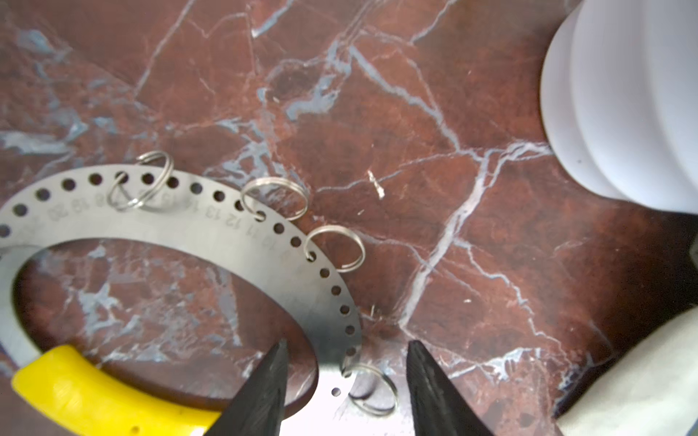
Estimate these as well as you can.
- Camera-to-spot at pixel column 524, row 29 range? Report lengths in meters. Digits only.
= 0.111
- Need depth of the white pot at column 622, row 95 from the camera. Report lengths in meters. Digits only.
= 0.076
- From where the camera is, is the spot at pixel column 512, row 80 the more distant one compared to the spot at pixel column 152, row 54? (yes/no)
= Yes.
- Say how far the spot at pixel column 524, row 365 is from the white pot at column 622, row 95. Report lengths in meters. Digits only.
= 0.107
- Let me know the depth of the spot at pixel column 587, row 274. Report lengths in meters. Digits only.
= 0.118
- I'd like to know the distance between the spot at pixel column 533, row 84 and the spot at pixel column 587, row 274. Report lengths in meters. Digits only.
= 0.088
